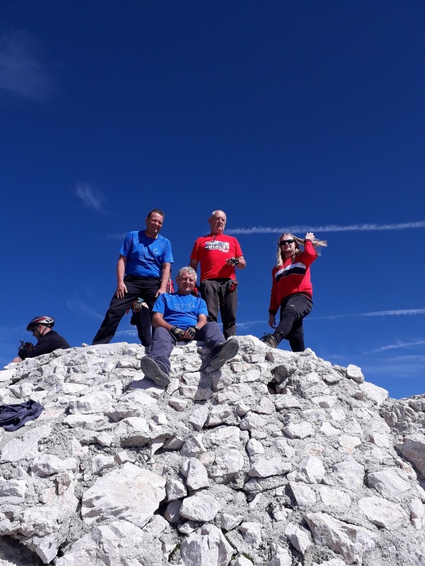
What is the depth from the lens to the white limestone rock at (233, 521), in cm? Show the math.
Opposite edges: (220, 521), (242, 521)
Actual size across the view ~ 21.4 cm
Size in pixels = 242 - 220 = 22 px
Focal length ~ 390 px
Distance = focal length * actual size / size in pixels = 390 * 21.4 / 22 = 379.4 cm
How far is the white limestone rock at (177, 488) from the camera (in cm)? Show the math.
Opposite edges: (171, 478), (171, 501)
Actual size across the view ~ 24.7 cm
Size in pixels = 501 - 478 = 23 px
Distance = focal length * actual size / size in pixels = 390 * 24.7 / 23 = 418.8 cm
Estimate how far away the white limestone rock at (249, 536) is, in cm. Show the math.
Opposite edges: (253, 521), (253, 548)
Actual size across the view ~ 25.4 cm
Size in pixels = 548 - 521 = 27 px
Distance = focal length * actual size / size in pixels = 390 * 25.4 / 27 = 366.9 cm
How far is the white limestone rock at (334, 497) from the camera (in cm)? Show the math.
Opposite edges: (319, 494), (351, 499)
Actual size across the view ~ 34.2 cm
Size in pixels = sqrt((351 - 319)**2 + (499 - 494)**2) = 32 px
Distance = focal length * actual size / size in pixels = 390 * 34.2 / 32 = 416.8 cm
